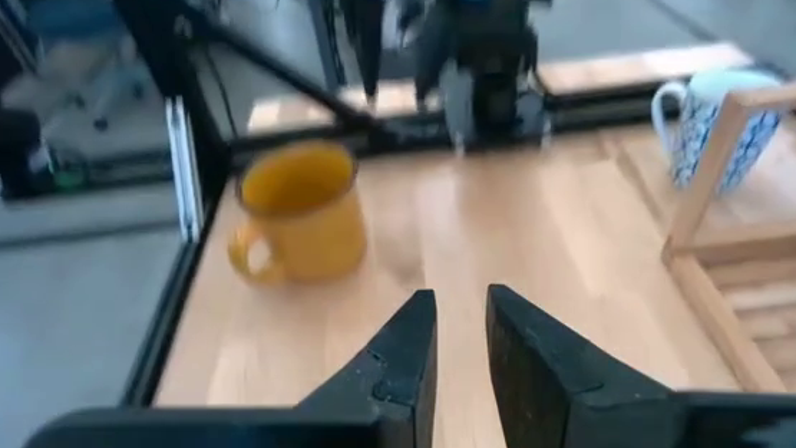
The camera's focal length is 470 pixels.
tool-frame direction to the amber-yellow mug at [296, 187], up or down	Down.
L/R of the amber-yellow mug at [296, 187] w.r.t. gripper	Left.
